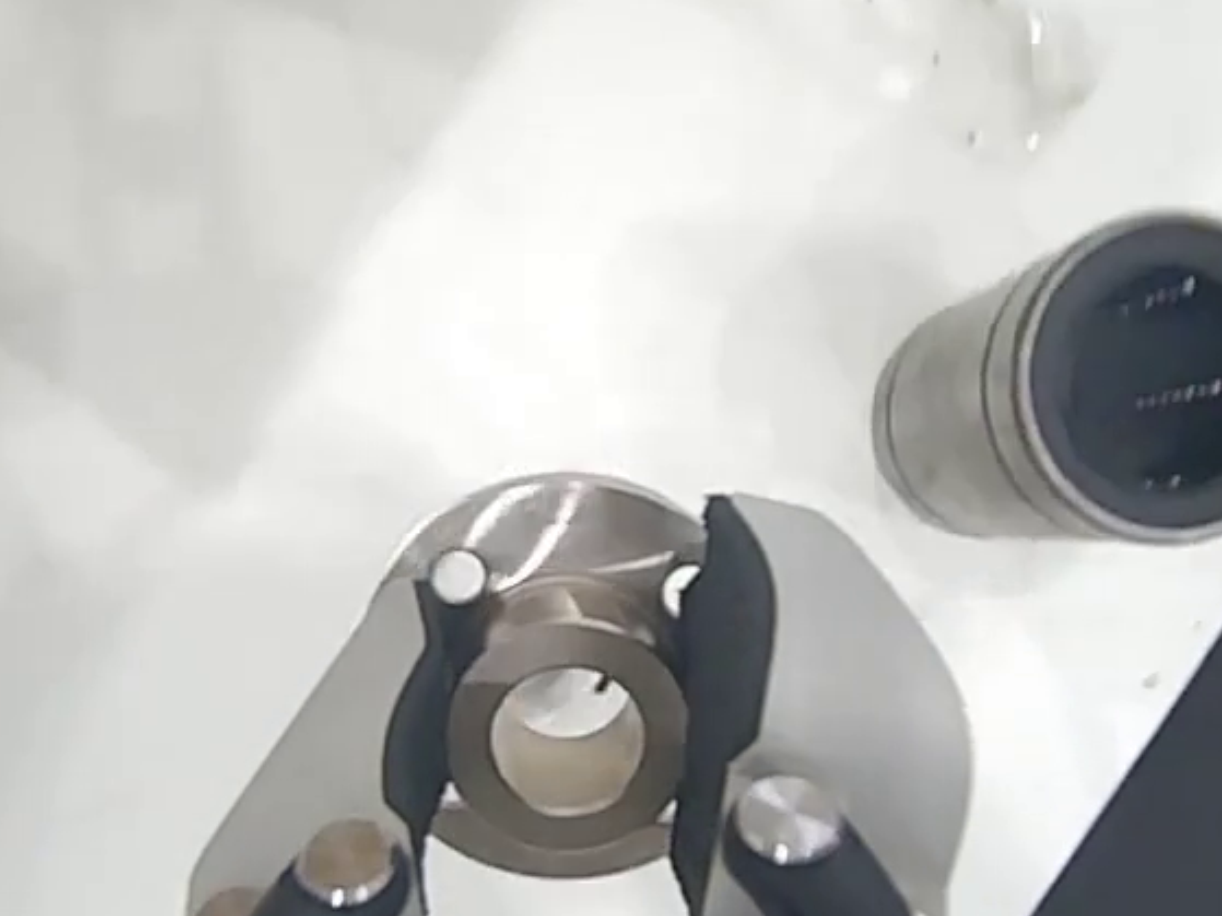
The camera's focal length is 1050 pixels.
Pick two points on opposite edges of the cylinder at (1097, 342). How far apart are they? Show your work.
Real size ≈ 4.5 cm
Edges: (1097, 232), (1097, 534)
Apparent size = 534 - 232 = 302 px
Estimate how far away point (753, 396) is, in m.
0.223
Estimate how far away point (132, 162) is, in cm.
21.8
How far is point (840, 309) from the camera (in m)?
0.222
